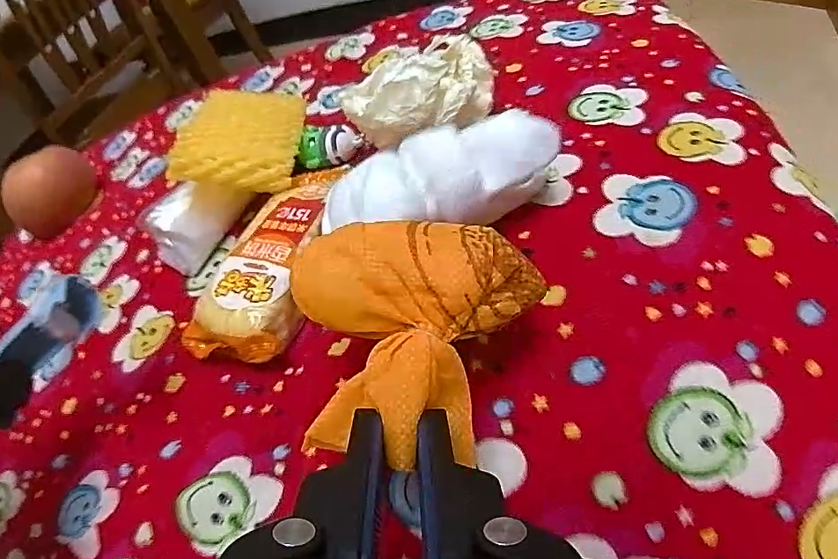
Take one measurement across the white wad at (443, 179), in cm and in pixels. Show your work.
Real size ≈ 8.2 cm
Edges: (325, 207), (558, 153)
Size in the image = √((558 − 325)² + (207 − 153)²) = 239 px
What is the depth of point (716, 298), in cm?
14.7
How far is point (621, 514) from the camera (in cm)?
12.0
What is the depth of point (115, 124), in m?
1.05
